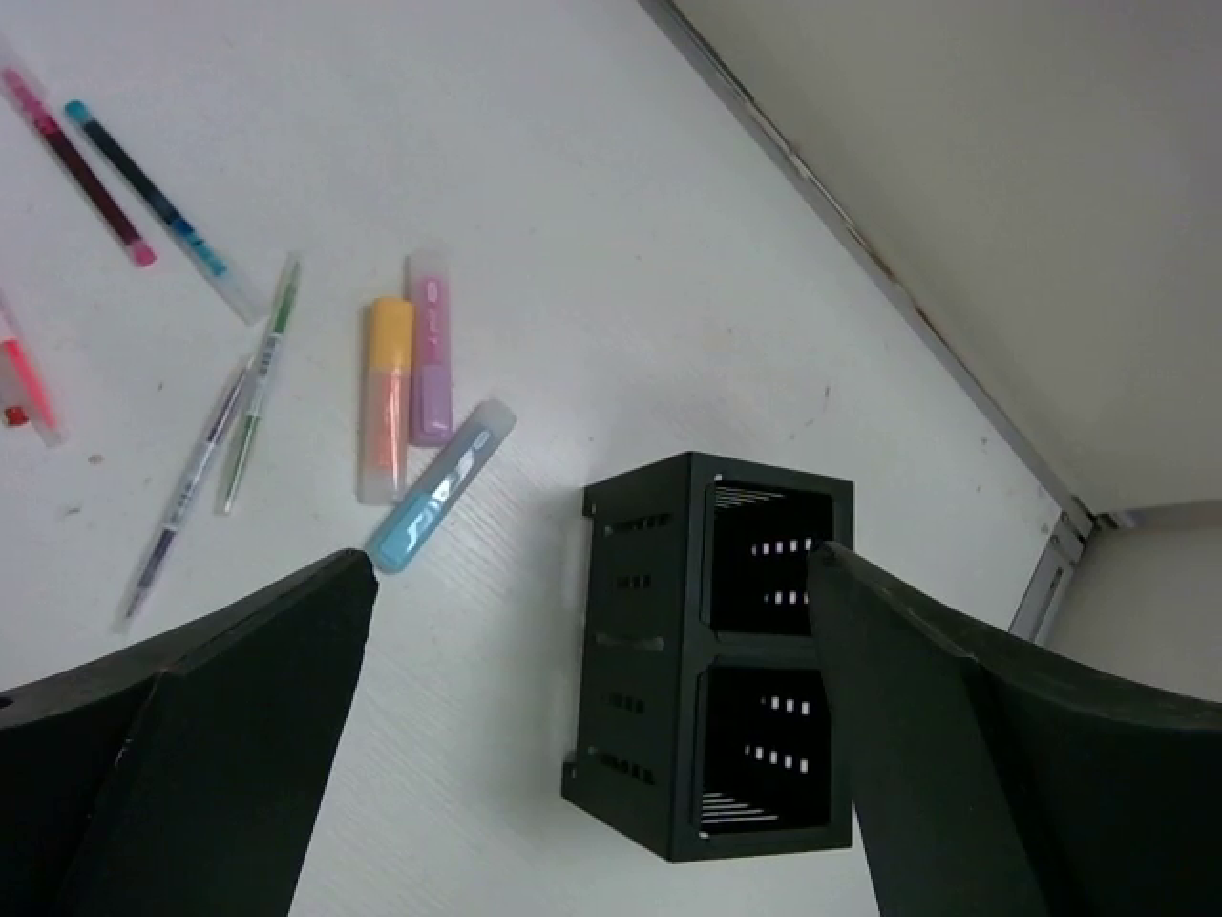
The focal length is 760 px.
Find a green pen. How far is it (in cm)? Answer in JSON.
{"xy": [291, 277], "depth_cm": 42.3}
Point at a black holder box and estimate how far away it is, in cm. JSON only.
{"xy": [690, 707], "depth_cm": 34.5}
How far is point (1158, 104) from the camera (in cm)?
45.7
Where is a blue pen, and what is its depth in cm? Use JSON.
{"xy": [218, 272], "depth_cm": 40.1}
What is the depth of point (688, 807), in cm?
33.7
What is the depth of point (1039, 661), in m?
0.087
